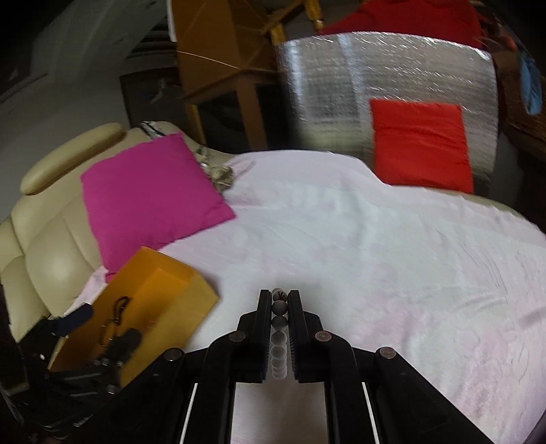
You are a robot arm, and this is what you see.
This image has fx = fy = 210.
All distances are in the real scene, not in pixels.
distance from point [181, 248] to point [326, 337] is roughly 447 mm
Relative to the camera, point [326, 337] sits at a depth of 70 mm.
From the viewpoint of this photo, point [110, 206] is 409 mm away.
